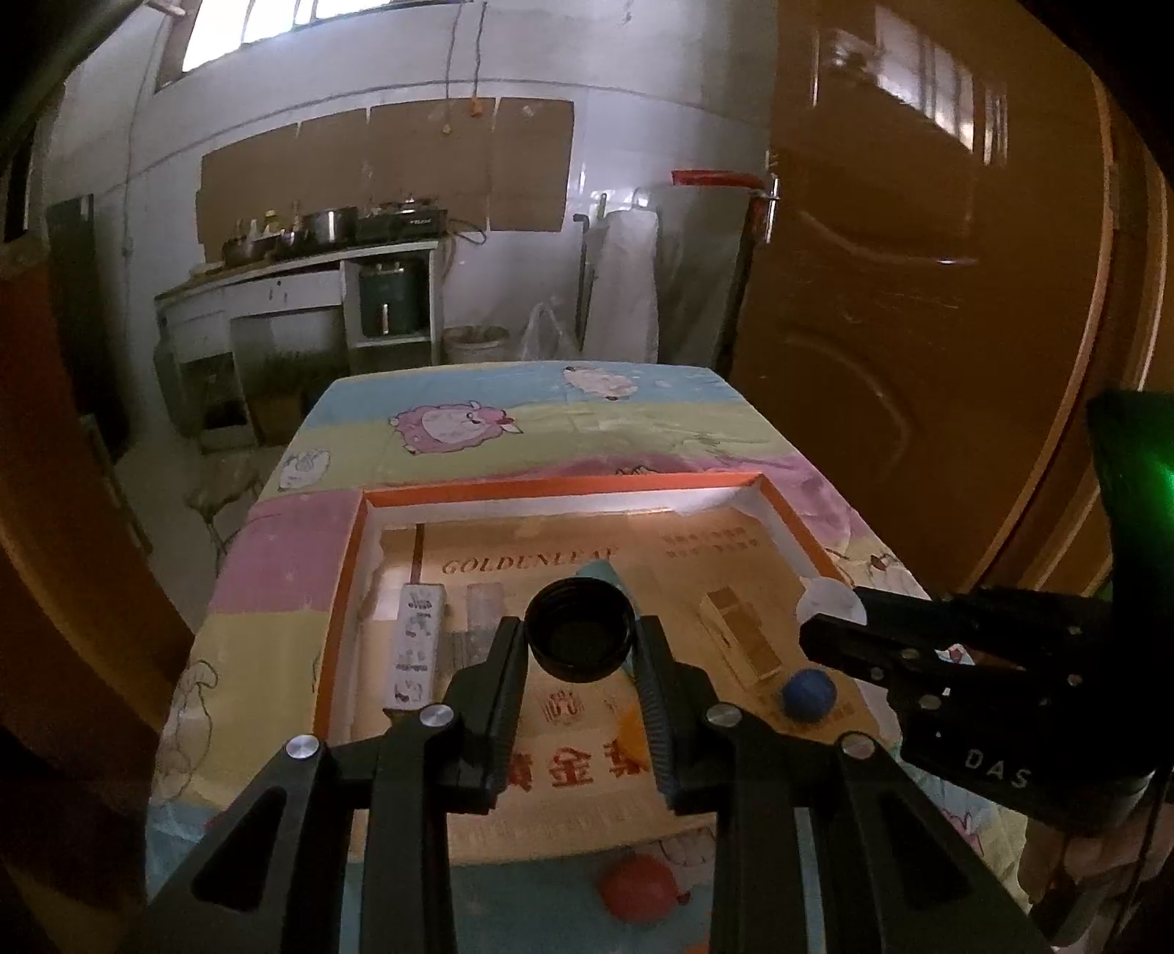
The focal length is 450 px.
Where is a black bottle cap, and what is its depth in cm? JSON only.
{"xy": [580, 629], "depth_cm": 12.9}
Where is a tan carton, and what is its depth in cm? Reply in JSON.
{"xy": [742, 637], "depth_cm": 22.6}
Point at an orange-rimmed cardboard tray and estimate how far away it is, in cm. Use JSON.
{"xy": [557, 486], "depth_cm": 30.7}
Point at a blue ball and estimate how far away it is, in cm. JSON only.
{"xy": [809, 692], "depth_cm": 20.5}
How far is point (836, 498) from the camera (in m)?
0.385
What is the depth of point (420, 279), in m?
1.403
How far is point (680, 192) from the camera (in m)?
1.388
